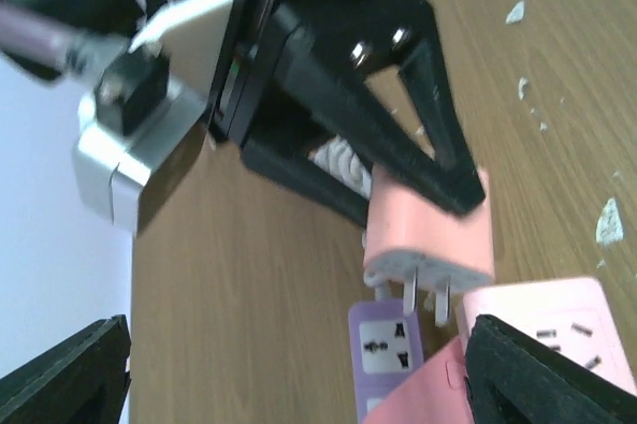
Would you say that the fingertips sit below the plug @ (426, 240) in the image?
Yes.

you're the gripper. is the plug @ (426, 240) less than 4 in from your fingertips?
Yes.

